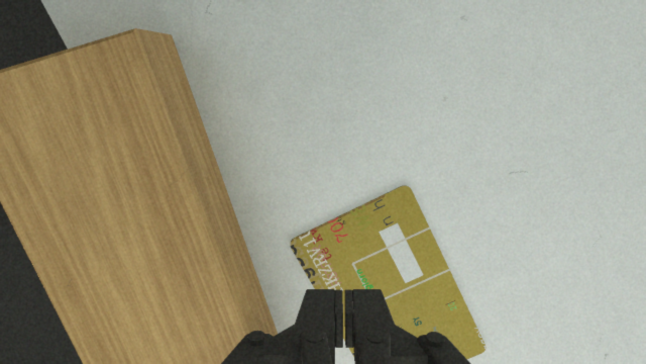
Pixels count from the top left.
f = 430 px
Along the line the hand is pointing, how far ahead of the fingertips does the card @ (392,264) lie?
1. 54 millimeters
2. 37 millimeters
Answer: 2
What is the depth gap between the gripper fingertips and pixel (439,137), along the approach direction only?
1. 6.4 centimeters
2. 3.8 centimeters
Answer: 2
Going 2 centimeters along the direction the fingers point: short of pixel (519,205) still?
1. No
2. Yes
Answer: 2
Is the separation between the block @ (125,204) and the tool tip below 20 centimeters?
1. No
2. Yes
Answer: 2
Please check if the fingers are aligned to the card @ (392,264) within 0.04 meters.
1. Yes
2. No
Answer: 1
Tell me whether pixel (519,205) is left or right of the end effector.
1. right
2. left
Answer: 1
